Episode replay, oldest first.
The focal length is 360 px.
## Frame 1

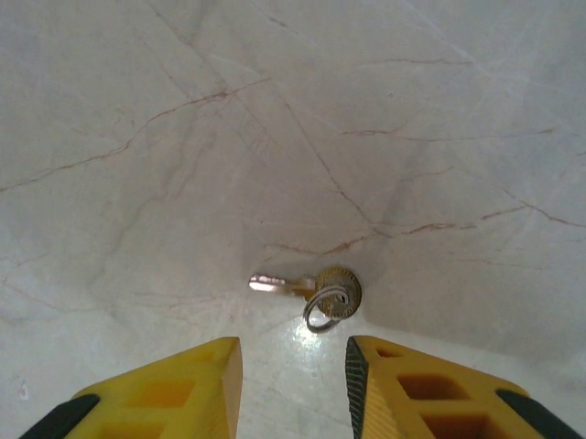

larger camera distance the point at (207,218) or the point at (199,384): The point at (207,218)
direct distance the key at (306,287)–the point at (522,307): 0.06 m
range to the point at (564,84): 0.08 m
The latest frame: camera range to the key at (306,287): 0.11 m
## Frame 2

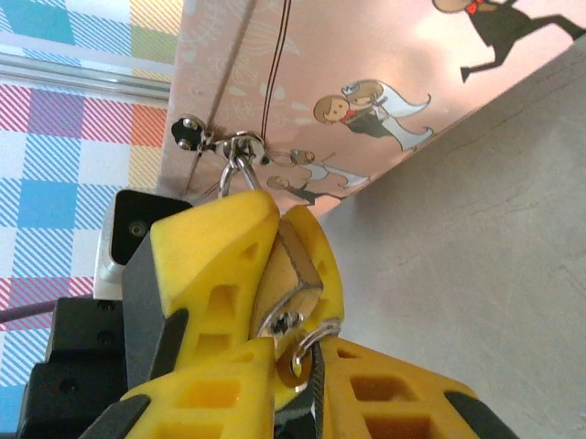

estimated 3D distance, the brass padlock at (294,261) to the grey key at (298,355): 0.03 m
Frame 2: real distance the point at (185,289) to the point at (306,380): 0.05 m
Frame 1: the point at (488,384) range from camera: 0.06 m
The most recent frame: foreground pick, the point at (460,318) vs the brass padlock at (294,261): The brass padlock at (294,261)
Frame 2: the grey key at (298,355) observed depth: 0.11 m
